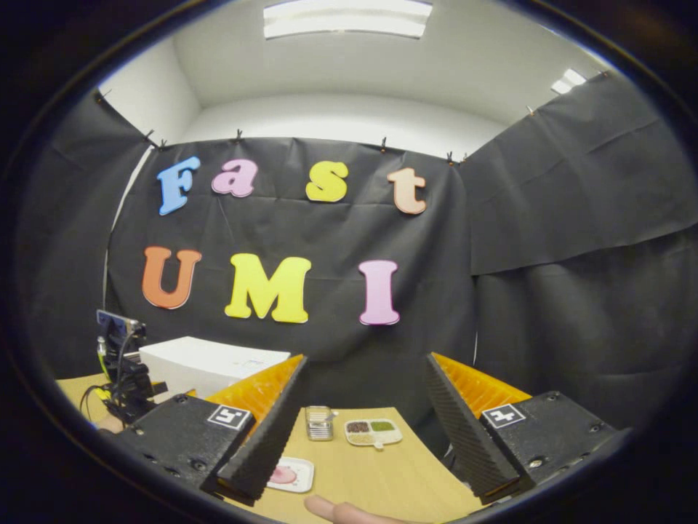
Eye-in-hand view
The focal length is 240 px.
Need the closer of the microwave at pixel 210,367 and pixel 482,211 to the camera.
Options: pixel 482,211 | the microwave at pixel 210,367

the microwave at pixel 210,367

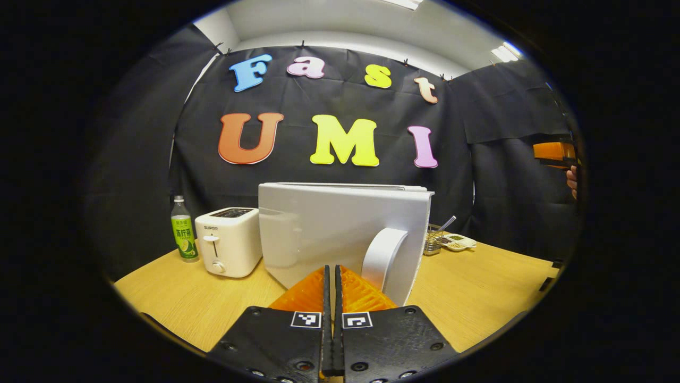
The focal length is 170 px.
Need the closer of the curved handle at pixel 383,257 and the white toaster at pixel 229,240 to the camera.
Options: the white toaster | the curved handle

the curved handle

